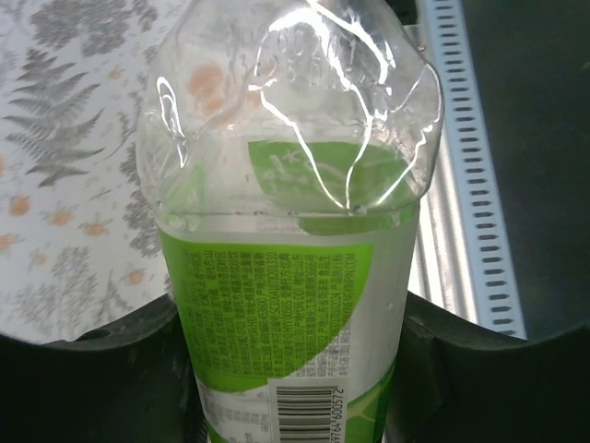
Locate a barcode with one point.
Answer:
(309,406)

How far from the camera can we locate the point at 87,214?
34.4cm

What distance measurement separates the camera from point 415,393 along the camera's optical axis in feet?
0.255

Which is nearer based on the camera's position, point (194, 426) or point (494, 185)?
point (194, 426)

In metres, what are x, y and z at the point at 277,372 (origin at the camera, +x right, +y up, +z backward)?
(-0.003, -0.030, -0.071)

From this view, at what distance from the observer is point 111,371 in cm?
5.6

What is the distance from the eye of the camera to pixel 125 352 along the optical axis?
61 mm

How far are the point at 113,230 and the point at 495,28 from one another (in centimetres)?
45.0

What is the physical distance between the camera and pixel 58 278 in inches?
13.06

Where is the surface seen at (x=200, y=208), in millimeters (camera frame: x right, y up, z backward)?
(-16, 2, -62)

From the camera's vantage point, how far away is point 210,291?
6.5 cm

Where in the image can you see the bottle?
(295, 138)

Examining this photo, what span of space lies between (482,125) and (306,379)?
0.374 metres

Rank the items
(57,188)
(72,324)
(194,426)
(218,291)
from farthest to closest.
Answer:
(57,188) → (72,324) → (194,426) → (218,291)

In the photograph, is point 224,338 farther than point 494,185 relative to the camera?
No

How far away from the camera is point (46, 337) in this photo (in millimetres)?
322

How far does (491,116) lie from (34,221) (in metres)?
0.465

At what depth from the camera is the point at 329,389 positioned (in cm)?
7.3
